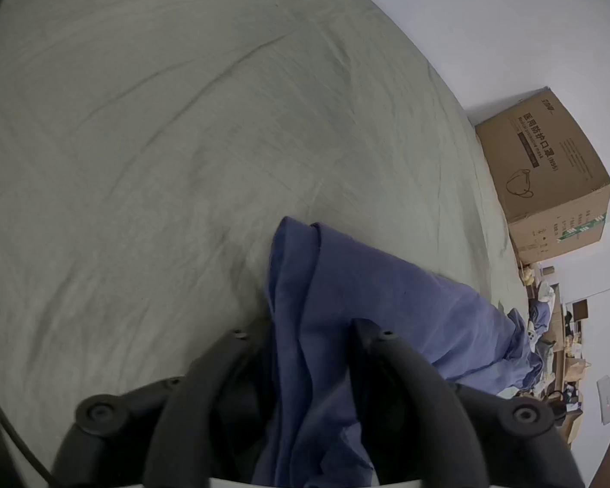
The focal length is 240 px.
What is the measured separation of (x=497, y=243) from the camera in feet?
1.582

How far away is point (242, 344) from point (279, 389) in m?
0.034

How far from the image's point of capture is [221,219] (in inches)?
4.02

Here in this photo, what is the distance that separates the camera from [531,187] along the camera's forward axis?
65.1cm

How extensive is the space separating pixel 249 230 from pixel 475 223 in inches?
16.02

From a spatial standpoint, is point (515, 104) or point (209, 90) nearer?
point (209, 90)

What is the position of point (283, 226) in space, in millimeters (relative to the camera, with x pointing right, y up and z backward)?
(-10, 8, -120)

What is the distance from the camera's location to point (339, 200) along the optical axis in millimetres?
153

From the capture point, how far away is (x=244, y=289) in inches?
4.00

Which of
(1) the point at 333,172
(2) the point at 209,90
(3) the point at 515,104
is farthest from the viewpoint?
(3) the point at 515,104

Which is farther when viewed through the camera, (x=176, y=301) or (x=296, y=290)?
(x=296, y=290)

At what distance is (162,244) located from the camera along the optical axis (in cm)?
8.4

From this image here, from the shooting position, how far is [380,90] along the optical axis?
0.818ft

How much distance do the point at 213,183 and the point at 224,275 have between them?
0.041m

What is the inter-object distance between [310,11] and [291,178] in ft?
0.871

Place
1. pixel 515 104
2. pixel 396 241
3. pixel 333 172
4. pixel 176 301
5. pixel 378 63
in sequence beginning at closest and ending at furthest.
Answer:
pixel 176 301, pixel 333 172, pixel 396 241, pixel 378 63, pixel 515 104

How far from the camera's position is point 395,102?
269 mm

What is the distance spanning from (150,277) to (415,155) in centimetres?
28.1

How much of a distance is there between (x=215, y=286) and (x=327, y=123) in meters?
0.139

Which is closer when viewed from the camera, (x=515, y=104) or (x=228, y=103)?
(x=228, y=103)

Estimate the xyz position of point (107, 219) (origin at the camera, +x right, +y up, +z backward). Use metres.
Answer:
(-0.074, 0.007, -0.072)

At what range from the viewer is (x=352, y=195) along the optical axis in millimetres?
162

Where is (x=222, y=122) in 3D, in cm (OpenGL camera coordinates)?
(-4.4, 6.2, -11.2)
